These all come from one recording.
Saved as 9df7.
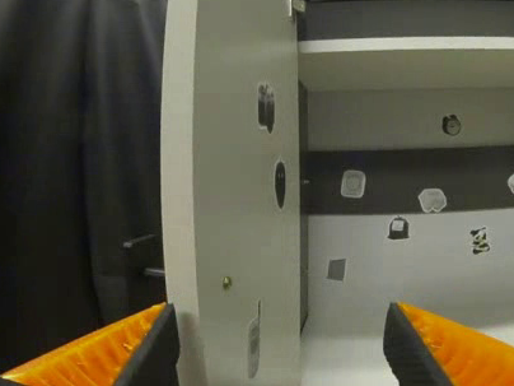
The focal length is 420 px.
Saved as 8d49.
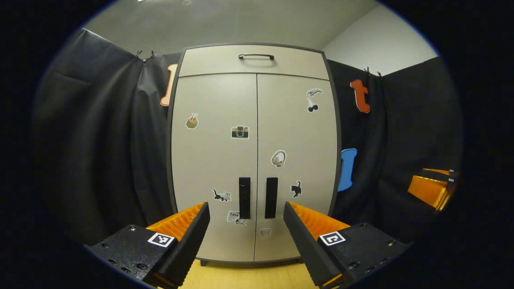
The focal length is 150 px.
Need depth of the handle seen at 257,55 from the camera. ~372 mm
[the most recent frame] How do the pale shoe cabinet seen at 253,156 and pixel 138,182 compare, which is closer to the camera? The pale shoe cabinet seen at 253,156
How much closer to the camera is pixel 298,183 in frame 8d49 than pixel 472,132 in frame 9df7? 233 mm
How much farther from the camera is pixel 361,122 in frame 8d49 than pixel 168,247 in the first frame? 550 mm
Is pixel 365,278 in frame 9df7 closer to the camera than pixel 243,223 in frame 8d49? No
